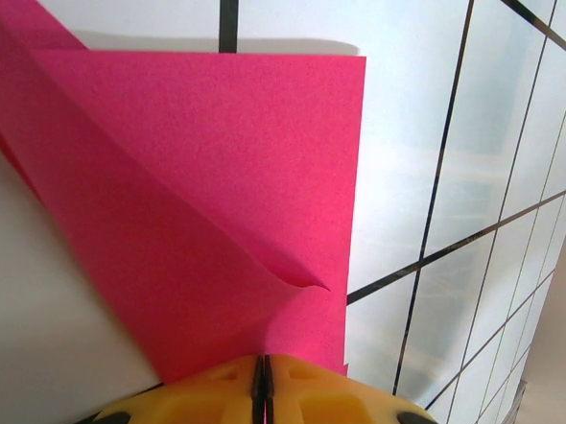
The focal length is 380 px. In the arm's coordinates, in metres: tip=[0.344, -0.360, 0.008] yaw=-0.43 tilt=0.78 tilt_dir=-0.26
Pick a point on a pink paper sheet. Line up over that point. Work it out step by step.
Pink paper sheet: pixel (192, 173)
Where the gripper would land: (262, 370)
Error right in the image ≈ -0.017 m
Error up in the image ≈ 0.052 m
Image right, in the arm's axes = (cos(yaw), sin(yaw)) = (cos(-0.43), sin(-0.43)) = (0.909, -0.417)
Image up, in the arm's axes = (-sin(yaw), cos(yaw)) = (0.417, 0.909)
Move = error right · image right + error up · image up = -0.017 · (0.909, -0.417) + 0.052 · (0.417, 0.909) = (0.006, 0.054) m
New position = tip + move = (0.344, -0.360) + (0.006, 0.054) = (0.350, -0.306) m
Length of the move = √(0.006² + 0.054²) = 0.054 m
Already lined up (within 0.02 m)? 0.054 ≥ 0.02, so no
